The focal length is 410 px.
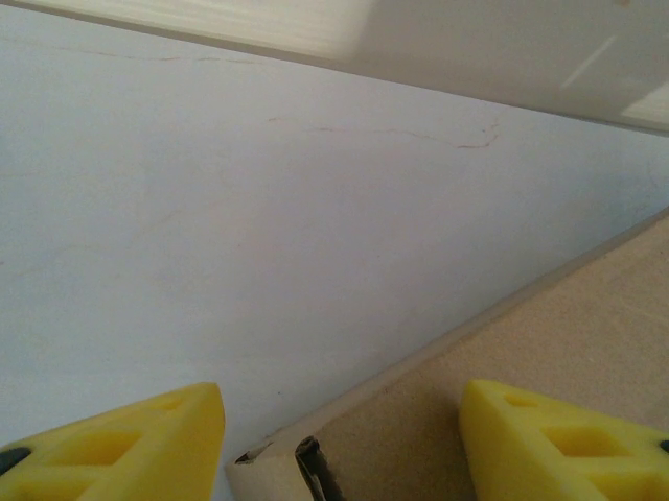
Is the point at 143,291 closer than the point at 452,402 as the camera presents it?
No

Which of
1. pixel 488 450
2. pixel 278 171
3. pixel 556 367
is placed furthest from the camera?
pixel 278 171

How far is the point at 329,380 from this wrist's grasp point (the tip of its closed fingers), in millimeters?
159

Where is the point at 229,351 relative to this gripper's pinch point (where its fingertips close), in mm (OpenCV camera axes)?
(-62, 23, 141)

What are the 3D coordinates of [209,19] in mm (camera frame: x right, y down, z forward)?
(-98, -180, 318)

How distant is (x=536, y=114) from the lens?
0.443 metres

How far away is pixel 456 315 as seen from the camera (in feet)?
0.975

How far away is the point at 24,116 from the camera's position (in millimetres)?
252

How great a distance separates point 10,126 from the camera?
0.246m

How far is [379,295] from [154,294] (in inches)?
5.62

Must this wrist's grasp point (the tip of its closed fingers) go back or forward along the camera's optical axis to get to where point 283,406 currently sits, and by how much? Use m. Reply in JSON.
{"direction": "forward", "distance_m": 0.138}

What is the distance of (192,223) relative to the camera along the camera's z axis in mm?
259

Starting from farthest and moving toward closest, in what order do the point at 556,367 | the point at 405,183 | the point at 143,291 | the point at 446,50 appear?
the point at 446,50
the point at 405,183
the point at 143,291
the point at 556,367

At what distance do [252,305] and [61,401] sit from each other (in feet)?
0.348

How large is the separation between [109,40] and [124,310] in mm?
205

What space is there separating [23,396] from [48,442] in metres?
0.169

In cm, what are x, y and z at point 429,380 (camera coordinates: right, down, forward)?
(2.2, 3.1, 9.6)

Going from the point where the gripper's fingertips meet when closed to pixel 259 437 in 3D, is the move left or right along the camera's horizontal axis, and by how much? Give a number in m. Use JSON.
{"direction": "left", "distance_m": 0.042}

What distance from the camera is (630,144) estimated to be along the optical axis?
19.02 inches

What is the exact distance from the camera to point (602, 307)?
0.132 m

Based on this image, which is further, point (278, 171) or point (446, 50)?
point (446, 50)

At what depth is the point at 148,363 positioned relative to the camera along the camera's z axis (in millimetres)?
218

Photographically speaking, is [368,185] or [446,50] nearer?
[368,185]

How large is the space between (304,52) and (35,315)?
0.286 meters

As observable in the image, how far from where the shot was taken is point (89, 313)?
0.716 feet

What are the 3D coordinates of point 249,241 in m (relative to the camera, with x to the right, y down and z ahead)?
(-0.056, -0.005, 0.267)

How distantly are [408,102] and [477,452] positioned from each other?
34.5cm
